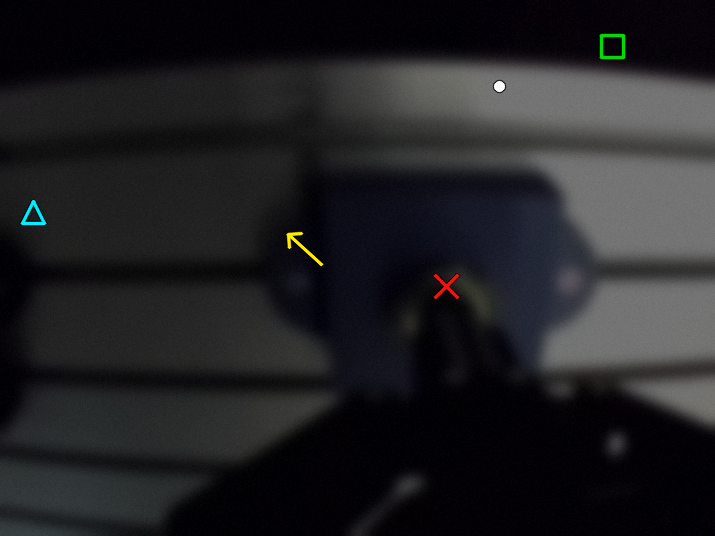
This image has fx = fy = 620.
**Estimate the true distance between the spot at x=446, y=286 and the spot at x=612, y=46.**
101 mm

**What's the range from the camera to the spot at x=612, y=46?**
190 mm

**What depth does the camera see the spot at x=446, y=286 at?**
189 mm

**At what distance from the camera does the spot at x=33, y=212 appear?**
212 mm

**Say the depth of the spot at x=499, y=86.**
193 mm

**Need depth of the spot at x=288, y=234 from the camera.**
209 mm

